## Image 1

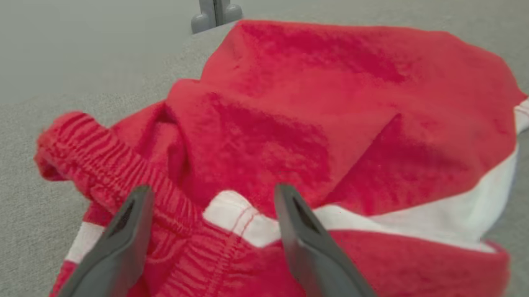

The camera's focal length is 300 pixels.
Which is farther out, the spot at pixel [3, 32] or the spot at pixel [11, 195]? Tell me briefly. Probably the spot at pixel [3, 32].
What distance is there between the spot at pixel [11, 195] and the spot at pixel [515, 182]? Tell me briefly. Approximately 29.5 cm.
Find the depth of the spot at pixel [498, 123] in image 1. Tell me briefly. Looks like 17.2 cm.
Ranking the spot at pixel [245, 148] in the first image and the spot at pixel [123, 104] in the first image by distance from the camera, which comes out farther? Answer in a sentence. The spot at pixel [123, 104] in the first image is more distant.
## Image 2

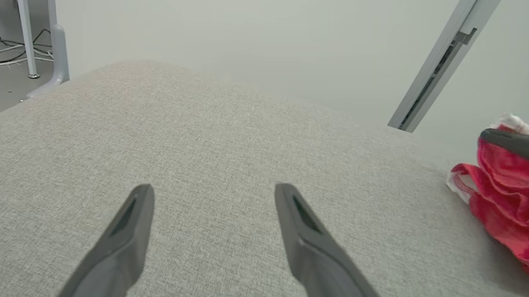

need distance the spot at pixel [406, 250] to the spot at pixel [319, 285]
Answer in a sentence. They're about 20.9 cm apart.
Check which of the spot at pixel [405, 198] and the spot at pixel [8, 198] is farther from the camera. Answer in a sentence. My answer is the spot at pixel [405, 198].
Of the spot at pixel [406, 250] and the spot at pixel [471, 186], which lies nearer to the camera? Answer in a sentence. The spot at pixel [406, 250] is closer.
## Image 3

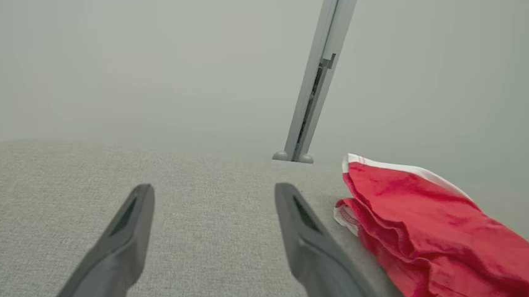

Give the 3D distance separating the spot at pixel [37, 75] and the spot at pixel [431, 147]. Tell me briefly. Roughly 105.6 cm in a straight line.
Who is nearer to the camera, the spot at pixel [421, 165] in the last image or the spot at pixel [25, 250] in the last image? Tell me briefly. the spot at pixel [25, 250] in the last image
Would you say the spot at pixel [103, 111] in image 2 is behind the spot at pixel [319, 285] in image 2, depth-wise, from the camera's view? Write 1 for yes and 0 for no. 1
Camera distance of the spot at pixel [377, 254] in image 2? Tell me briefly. Roughly 23.7 cm from the viewpoint.
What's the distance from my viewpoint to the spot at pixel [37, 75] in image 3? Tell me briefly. About 68.0 cm.
